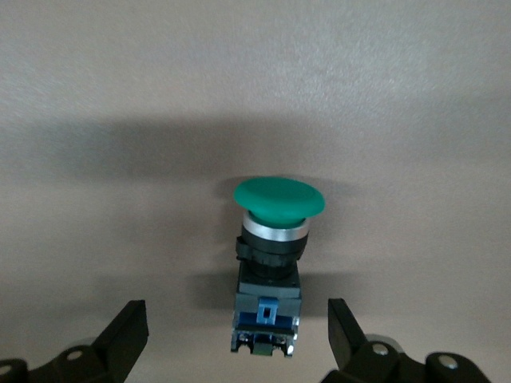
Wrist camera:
### How far above or below the gripper's pointing line does the button located at (270, 263) sit in the in-hand camera, in centimetres?
Just 3.3 cm up.

### Looking at the gripper, is the button located at (270, 263) off to its left or its right?
I'm going with right.

### Estimate depth: the button located at (270, 263). Use centimetres.
Estimated at 13.1 cm.

